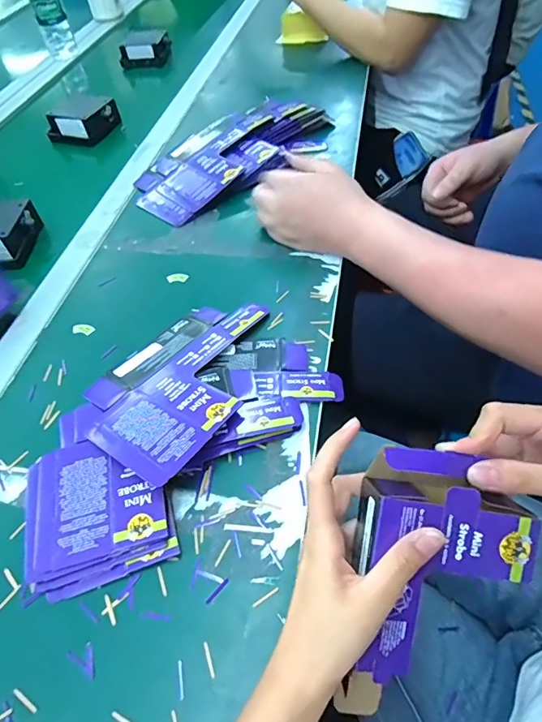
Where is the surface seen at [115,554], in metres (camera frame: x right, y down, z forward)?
(-0.109, 0.136, 0.328)

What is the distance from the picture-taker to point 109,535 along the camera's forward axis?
0.333 m

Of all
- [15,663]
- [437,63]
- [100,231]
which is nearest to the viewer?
[15,663]

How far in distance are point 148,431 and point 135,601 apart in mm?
119

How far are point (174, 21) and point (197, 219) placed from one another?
1162mm

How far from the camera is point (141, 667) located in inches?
11.58

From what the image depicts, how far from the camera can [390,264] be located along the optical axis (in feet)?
1.519

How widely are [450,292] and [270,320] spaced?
0.174 metres

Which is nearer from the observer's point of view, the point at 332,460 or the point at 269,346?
the point at 332,460

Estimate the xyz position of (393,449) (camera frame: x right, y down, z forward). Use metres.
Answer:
(0.073, 0.052, 0.277)

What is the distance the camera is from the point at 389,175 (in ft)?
3.307

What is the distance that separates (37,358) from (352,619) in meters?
0.375

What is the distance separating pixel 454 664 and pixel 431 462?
249 millimetres

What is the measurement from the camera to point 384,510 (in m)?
0.271

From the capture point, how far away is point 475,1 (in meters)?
0.774

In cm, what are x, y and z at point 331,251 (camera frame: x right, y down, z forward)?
(6.8, -12.3, 52.2)

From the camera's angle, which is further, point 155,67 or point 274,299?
point 155,67

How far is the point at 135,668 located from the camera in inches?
11.57

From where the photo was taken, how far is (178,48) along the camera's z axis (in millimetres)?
1421

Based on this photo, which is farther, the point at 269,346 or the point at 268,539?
the point at 269,346

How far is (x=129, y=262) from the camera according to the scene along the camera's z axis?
1.802 ft

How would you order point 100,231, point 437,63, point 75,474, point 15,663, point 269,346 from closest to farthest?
point 15,663, point 75,474, point 269,346, point 100,231, point 437,63

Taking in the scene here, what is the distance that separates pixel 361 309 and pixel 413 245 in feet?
0.632
